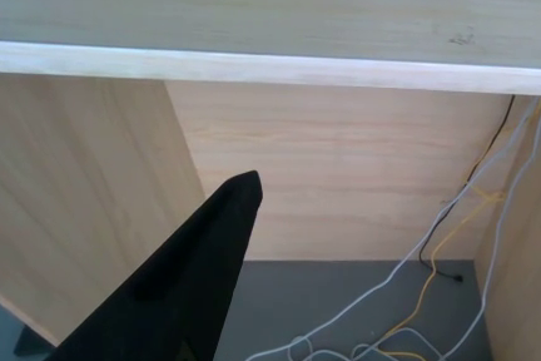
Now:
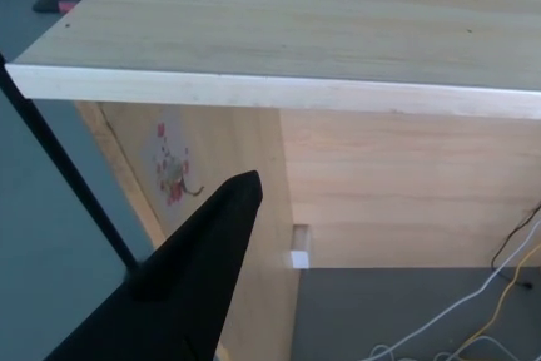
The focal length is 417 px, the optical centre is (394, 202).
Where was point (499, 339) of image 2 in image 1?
[420, 330]
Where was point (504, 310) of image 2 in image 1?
[429, 302]
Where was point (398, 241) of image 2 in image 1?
[321, 232]
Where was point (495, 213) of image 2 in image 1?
[413, 204]
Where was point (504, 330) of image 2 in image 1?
[427, 322]
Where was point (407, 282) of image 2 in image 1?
[335, 274]
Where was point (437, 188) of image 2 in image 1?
[347, 179]
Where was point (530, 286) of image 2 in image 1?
[460, 279]
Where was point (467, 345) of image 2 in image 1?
[388, 336]
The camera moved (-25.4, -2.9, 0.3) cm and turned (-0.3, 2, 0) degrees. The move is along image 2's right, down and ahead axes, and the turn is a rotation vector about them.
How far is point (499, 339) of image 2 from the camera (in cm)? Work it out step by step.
Same point in image 1: (420, 330)
Lens distortion: small
Corrected for the turn = (420, 330) rotated by (0.3, -2, 0) degrees = (405, 327)
Shift in x = 405 - 499 = -94 px
Pixels from centre = 405 - 394 = 11 px
Depth = (focal length * move right - pixels from centre * move ahead) / shift = (417 * (-25.4) - 11 * 0.3) / (-94) = (-10591.8 - 3.3) / (-94) = -10595.1 / (-94) = 112.7 cm
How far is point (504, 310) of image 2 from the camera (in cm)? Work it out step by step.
Same point in image 1: (429, 302)
Lens distortion: small
Corrected for the turn = (429, 302) rotated by (0.3, -2, 0) degrees = (414, 299)
Shift in x = 414 - 504 = -90 px
Pixels from centre = 414 - 394 = 20 px
Depth = (focal length * move right - pixels from centre * move ahead) / shift = (417 * (-25.4) - 20 * 0.3) / (-90) = (-10591.8 - 6) / (-90) = -10597.8 / (-90) = 117.8 cm
